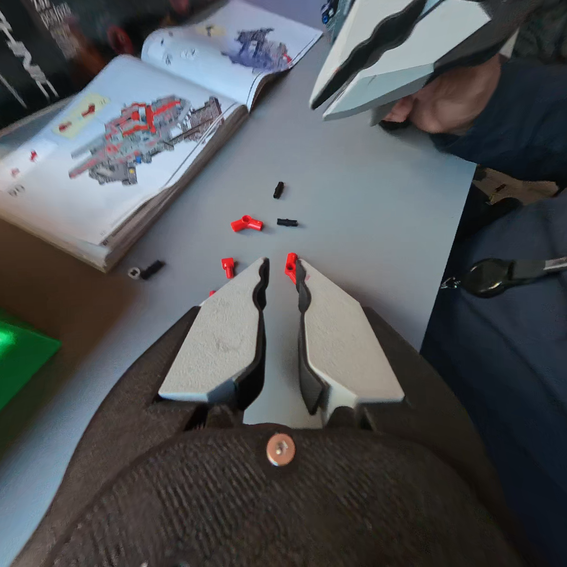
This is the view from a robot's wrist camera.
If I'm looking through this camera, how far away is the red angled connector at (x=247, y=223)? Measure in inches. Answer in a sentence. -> From the viewpoint of this photo, the red angled connector at (x=247, y=223) is 7.1 inches away.
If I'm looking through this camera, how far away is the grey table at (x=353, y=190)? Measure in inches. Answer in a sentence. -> From the viewpoint of this photo, the grey table at (x=353, y=190) is 8.4 inches away.
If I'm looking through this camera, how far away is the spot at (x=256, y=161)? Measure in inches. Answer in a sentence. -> From the viewpoint of this photo, the spot at (x=256, y=161) is 8.5 inches away.
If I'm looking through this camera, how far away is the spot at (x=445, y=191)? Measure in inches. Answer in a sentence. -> From the viewpoint of this photo, the spot at (x=445, y=191) is 8.9 inches away.
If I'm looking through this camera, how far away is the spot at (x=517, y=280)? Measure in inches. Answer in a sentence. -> From the viewpoint of this photo, the spot at (x=517, y=280) is 6.6 inches away.
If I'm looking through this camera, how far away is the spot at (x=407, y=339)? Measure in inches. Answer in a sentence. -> From the viewpoint of this photo, the spot at (x=407, y=339) is 6.6 inches away.
